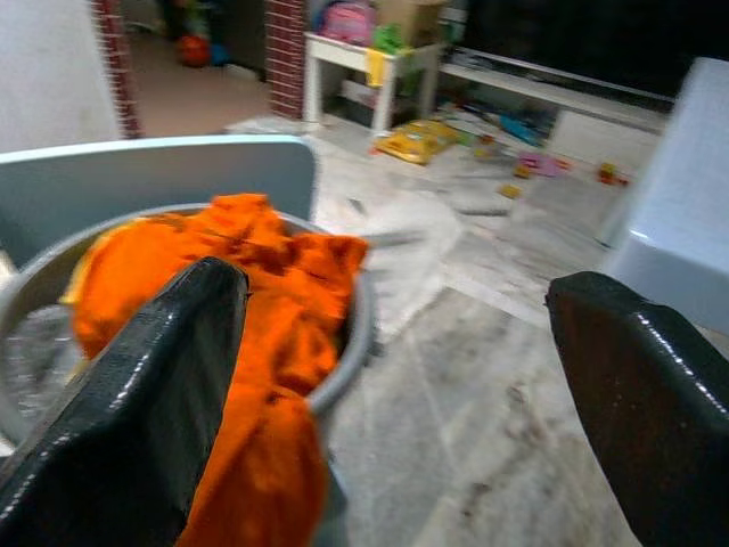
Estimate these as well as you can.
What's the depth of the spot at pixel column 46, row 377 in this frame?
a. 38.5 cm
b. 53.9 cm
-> a.
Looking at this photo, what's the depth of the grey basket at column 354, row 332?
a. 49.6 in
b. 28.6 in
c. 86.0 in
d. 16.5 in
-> d.
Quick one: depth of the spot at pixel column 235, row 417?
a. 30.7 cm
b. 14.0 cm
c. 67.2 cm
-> a.
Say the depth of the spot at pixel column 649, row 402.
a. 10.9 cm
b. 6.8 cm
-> b.
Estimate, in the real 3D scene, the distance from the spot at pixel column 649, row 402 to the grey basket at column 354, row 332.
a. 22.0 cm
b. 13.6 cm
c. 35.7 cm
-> c.
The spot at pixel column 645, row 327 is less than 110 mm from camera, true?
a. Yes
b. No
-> a.
